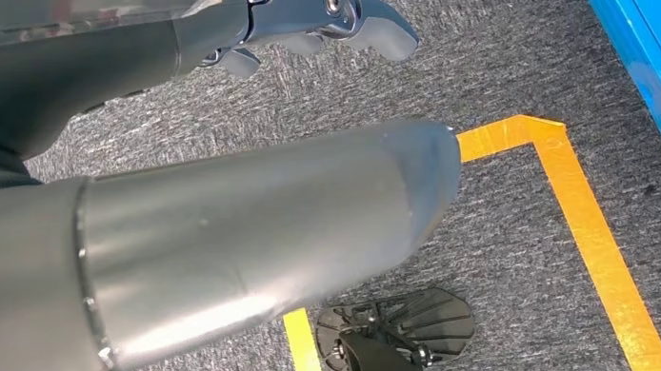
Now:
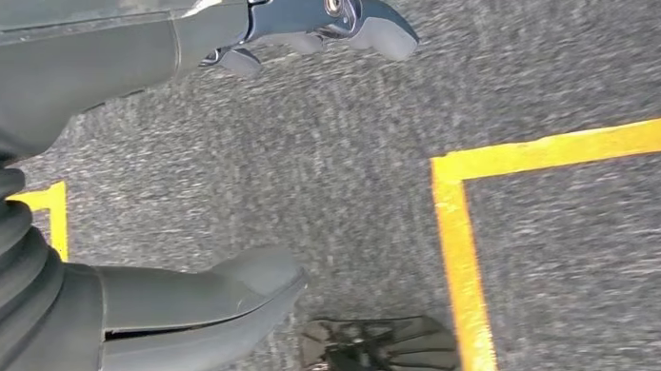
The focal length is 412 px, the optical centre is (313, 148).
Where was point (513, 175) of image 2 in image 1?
[479, 160]
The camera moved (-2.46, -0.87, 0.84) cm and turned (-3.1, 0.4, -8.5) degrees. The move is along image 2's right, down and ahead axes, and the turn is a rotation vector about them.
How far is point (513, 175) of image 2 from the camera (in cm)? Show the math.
Same point in image 1: (479, 160)
Lens distortion: small
Corrected for the turn = (479, 160) rotated by (3.1, -0.4, 8.5) degrees = (473, 162)
Shift in x = 473 - 513 = -40 px
Pixels from centre = 473 - 313 = 160 px
Depth = (focal length · move right - pixels from centre · move ahead) / shift = (412 · (-2.46) - 160 · 0.84) / (-40) = (-1013.52 - 134.4) / (-40) = -1147.92 / (-40) = 28.7 cm
